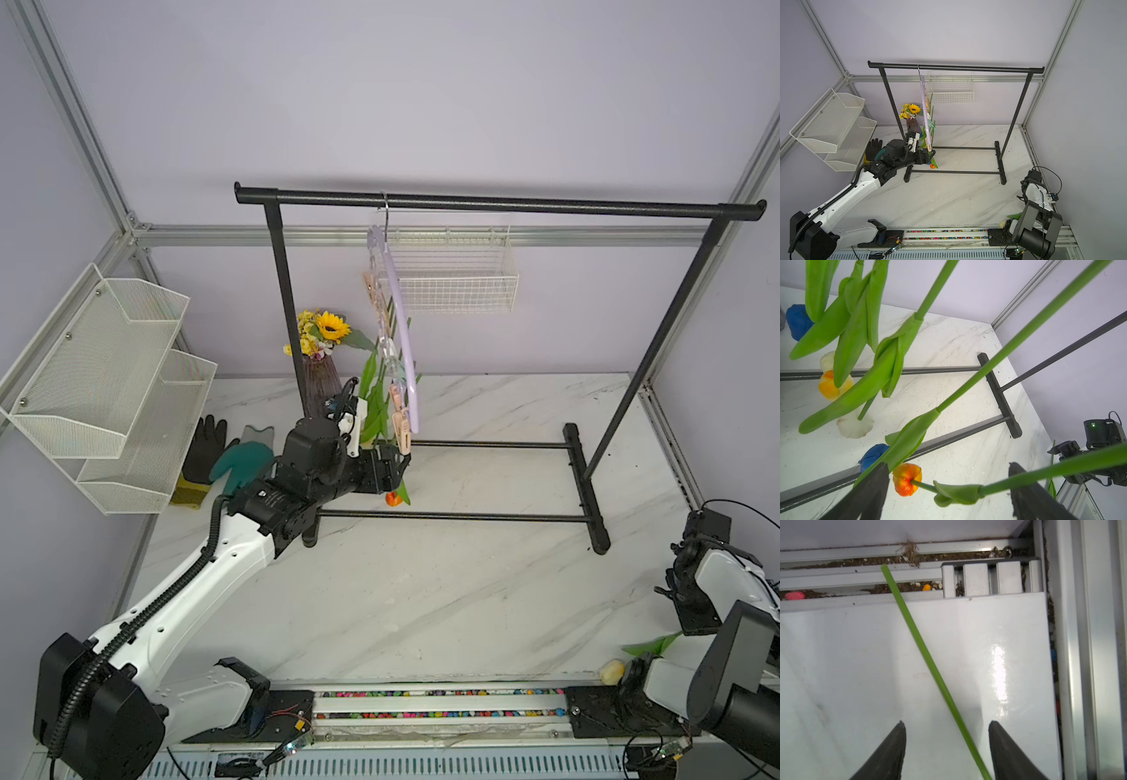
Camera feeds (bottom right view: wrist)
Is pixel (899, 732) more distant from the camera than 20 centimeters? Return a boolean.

false

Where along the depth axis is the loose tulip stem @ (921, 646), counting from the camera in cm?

approx. 10.5 centimeters

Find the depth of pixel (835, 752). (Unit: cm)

approx. 10.5 centimeters

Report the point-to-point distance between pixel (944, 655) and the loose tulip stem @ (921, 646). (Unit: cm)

approx. 1.8 centimeters

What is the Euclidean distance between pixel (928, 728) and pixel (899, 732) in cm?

approx. 3.0 centimeters

